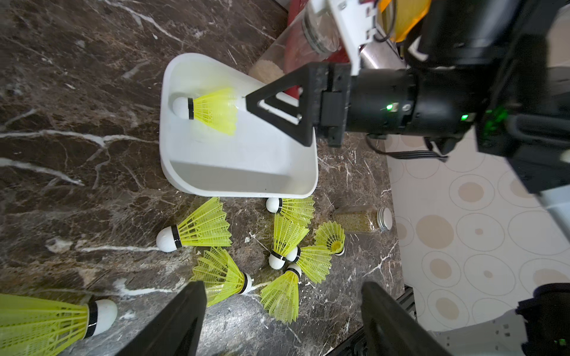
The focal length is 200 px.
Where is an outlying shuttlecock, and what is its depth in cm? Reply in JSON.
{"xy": [216, 270], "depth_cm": 27.5}
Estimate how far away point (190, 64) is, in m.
0.24
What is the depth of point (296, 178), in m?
0.38
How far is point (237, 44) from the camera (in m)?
0.37
